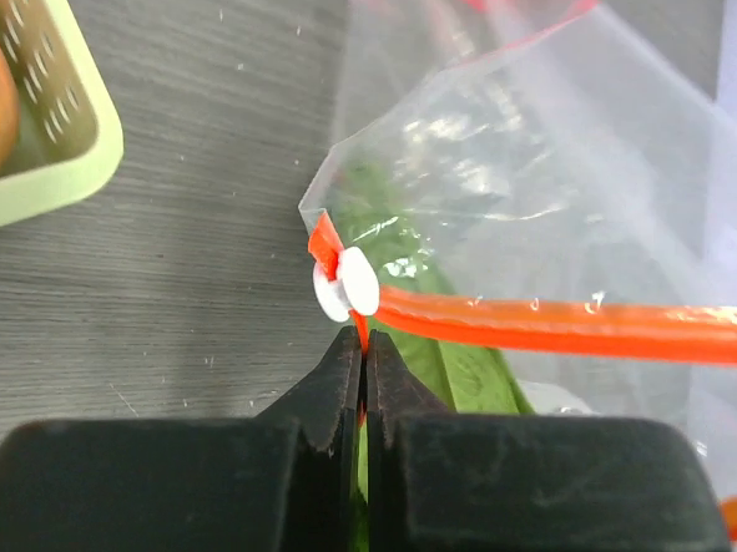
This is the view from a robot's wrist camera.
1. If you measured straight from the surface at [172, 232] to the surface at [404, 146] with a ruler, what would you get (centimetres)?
I get 15.5 cm.
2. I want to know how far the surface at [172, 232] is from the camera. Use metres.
Looks like 0.229 m.
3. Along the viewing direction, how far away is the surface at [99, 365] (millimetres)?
I'd estimate 212 mm.
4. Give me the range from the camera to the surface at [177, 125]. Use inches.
The camera is 9.0 in from the surface at [177, 125].
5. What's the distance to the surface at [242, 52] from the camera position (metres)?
Around 0.246 m.
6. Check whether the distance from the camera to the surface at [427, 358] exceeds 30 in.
nope
